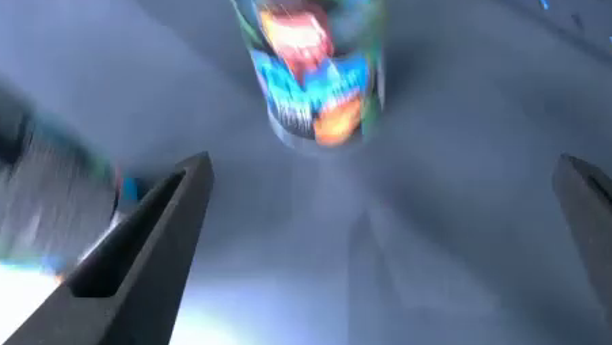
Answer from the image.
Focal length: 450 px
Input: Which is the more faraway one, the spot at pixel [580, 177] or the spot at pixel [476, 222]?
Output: spot at pixel [476, 222]
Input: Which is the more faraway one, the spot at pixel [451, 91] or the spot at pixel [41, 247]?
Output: spot at pixel [451, 91]
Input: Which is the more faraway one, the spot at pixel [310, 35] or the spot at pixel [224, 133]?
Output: spot at pixel [224, 133]
